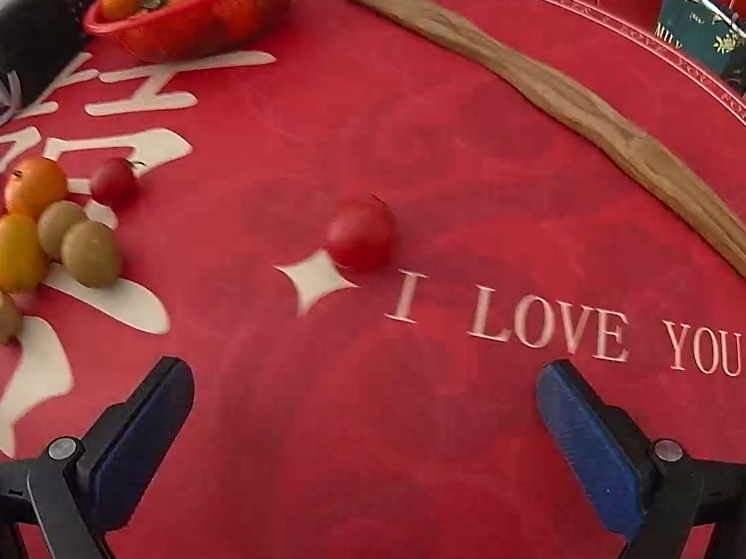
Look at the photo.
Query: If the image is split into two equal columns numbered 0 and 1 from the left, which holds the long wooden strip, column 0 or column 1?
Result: column 1
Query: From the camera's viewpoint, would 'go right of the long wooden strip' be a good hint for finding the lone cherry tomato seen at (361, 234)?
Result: no
